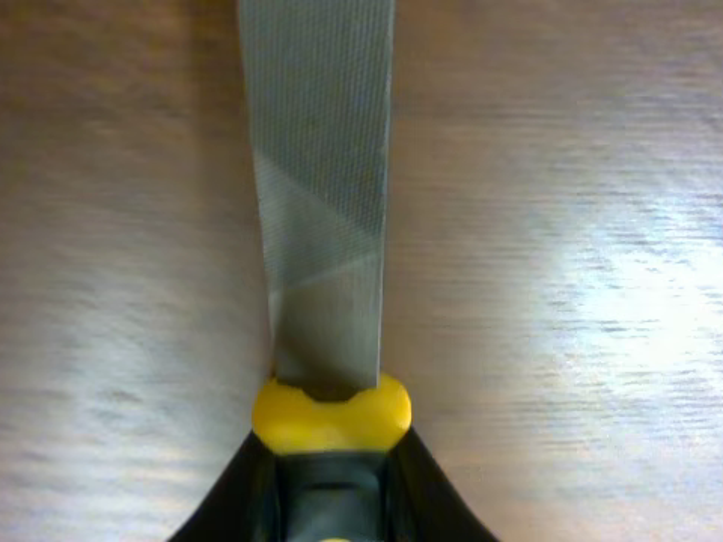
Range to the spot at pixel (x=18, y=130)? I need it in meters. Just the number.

0.062

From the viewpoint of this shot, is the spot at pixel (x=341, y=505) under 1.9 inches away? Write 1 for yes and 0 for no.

0

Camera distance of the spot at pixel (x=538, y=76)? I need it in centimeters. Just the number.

6.5

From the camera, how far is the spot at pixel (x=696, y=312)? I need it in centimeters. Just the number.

9.0

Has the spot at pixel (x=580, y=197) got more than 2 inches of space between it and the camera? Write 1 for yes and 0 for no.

1

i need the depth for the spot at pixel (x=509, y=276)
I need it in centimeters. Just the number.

8.2

